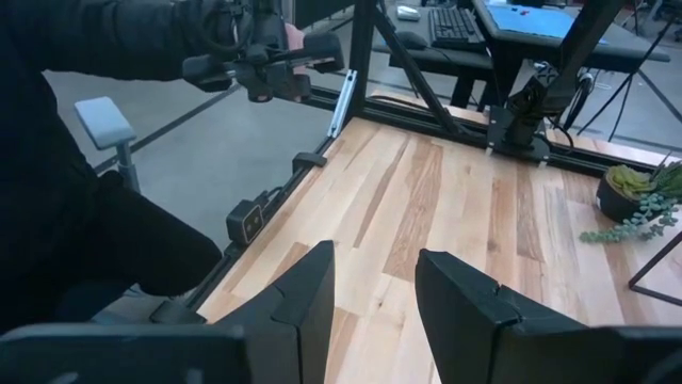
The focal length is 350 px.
What's the depth of pixel [570, 88] in this frame? 0.614 m
What's the depth of pixel [516, 74] in this frame? 1.010 m
What's the depth of pixel [156, 197] in this frame? 1.788 m
What's the depth of pixel [148, 153] in this frame? 2.088 m
